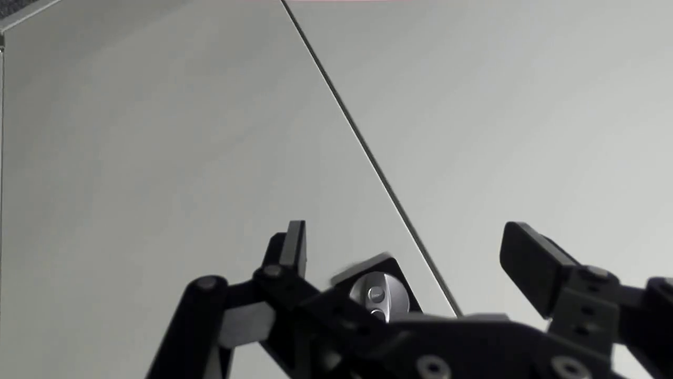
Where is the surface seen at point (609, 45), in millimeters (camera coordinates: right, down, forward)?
(389, -202, 505)

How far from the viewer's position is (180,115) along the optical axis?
626 mm

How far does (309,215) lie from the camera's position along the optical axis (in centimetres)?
49.9

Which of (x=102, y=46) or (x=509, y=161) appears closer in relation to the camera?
(x=509, y=161)

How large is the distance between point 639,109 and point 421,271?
0.35 metres

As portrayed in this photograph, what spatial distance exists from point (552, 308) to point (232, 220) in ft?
1.49

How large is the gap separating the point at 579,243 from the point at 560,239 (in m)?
0.02

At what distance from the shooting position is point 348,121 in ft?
1.79

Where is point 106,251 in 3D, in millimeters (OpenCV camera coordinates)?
(-343, 95, 550)

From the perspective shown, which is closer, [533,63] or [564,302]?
[564,302]

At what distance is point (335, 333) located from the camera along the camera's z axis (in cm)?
8.2

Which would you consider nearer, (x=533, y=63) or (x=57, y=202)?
(x=533, y=63)

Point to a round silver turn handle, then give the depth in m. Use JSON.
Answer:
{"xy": [396, 296], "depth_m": 0.429}

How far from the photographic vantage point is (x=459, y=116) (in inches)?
20.13

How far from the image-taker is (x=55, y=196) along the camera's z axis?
0.62 m

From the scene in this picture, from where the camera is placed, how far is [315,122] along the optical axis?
0.56 metres

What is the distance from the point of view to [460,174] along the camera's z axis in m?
0.48

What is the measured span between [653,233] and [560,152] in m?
0.13
